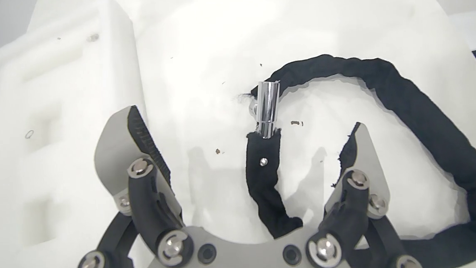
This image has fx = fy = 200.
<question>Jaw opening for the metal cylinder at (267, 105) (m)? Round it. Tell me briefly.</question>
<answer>The metal cylinder at (267, 105) measures 0.02 m across.</answer>
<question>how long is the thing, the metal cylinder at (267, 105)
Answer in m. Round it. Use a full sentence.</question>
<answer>In real life, the metal cylinder at (267, 105) is about 0.05 m long.</answer>
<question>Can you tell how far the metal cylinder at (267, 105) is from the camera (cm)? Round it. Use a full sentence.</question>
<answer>The metal cylinder at (267, 105) is at a depth of 17 cm.</answer>
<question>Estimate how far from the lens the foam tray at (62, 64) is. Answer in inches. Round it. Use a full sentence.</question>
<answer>In this image, the depth of the foam tray at (62, 64) is roughly 9 in.</answer>
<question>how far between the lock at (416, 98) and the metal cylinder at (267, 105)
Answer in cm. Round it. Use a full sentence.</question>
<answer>The segment joining the lock at (416, 98) and the metal cylinder at (267, 105) has a length of 13 cm.</answer>
